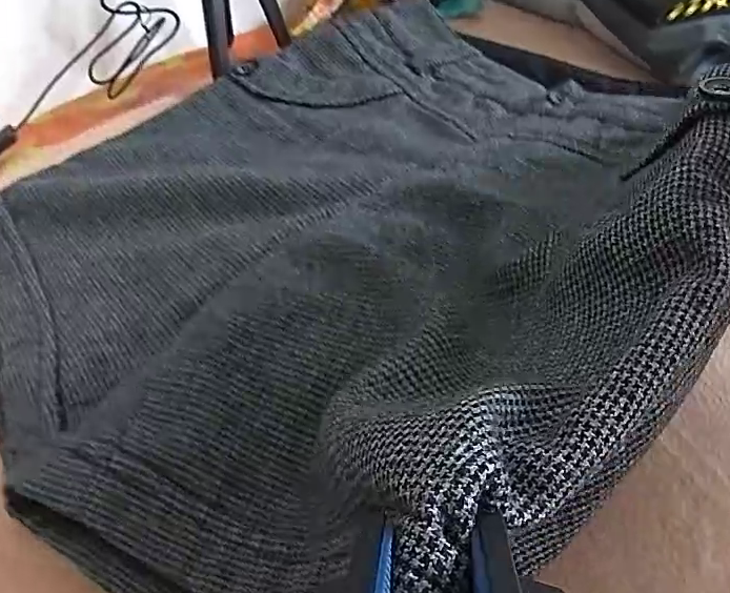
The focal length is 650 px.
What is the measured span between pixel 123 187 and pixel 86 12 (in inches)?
9.94

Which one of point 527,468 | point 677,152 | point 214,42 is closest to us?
point 527,468

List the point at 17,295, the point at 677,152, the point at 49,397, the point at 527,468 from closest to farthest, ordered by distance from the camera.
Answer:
the point at 527,468 < the point at 677,152 < the point at 49,397 < the point at 17,295

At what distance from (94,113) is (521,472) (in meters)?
0.502

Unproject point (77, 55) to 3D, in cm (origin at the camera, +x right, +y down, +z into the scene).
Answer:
(-26.3, -22.3, 51.7)

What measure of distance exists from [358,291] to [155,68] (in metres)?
0.403

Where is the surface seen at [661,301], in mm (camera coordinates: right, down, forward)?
(77, 0, 156)

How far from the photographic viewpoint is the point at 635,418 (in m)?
0.140

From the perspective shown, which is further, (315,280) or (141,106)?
(141,106)

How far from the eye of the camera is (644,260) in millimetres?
166

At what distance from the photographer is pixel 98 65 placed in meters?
0.530

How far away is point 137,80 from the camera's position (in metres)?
0.539

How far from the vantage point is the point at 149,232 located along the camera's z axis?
1.152ft

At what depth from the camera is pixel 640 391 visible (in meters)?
0.141

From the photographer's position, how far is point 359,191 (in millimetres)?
327

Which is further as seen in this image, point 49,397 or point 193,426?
point 49,397

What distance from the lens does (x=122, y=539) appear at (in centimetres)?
19.5

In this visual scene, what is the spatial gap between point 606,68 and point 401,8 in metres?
0.168

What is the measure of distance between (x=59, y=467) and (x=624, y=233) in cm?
20.1

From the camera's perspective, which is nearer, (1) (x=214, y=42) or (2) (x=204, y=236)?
(2) (x=204, y=236)

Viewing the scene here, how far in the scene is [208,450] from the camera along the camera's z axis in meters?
0.217

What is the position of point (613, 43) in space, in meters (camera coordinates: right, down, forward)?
(0.194, -0.209, 0.466)

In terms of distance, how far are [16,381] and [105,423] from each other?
84mm
